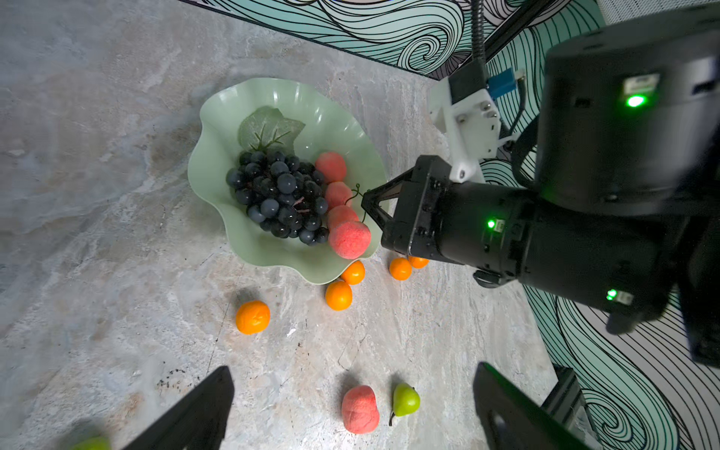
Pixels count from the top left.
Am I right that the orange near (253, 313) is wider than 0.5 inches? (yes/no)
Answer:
Yes
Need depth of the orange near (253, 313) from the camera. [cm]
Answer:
24.4 centimeters
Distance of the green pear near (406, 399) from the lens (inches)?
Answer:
12.2 inches
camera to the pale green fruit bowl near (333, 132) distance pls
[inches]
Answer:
13.6 inches
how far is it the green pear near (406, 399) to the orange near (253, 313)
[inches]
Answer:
8.3 inches
